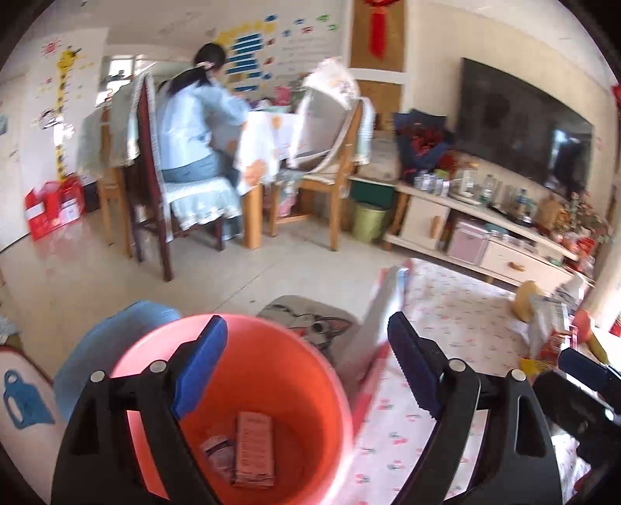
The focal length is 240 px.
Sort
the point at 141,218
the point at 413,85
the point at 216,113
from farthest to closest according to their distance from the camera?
the point at 413,85 > the point at 141,218 > the point at 216,113

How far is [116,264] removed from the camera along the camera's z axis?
1.09m

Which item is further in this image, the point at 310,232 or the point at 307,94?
the point at 310,232

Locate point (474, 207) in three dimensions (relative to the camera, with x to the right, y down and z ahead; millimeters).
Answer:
(1010, -279, 1157)

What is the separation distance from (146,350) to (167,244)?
90.9 centimetres

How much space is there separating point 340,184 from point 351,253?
1.404ft

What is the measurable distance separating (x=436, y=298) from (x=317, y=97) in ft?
3.70

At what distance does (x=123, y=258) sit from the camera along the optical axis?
3.759 feet

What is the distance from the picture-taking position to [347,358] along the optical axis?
0.32m

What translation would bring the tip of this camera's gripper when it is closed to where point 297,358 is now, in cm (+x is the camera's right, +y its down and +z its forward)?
(-0.9, 6.7, 8.5)

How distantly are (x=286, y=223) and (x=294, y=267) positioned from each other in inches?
22.36

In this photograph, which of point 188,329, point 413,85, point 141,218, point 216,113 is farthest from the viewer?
point 413,85

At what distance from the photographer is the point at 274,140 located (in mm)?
1107

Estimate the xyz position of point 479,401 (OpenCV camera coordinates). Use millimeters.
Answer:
(57, 49, 52)

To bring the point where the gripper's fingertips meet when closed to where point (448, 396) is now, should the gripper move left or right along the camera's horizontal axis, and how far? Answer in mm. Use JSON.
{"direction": "right", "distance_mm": 44}

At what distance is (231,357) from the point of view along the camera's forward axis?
241mm

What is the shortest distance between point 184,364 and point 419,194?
140.9 centimetres

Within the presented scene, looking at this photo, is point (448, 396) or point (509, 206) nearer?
point (448, 396)

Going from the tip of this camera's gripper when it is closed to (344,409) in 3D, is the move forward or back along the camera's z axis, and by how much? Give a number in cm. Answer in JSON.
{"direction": "forward", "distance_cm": 2.6}

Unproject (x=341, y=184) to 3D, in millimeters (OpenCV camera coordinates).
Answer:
(192, -380, 1262)

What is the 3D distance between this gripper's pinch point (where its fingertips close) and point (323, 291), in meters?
0.99

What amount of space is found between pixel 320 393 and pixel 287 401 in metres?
0.06

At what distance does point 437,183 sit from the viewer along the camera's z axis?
1178 mm

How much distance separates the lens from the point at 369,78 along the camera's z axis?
1.31 metres

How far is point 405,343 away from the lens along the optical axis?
88mm

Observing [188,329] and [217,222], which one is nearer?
[188,329]

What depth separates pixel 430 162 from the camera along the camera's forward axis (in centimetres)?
124.3
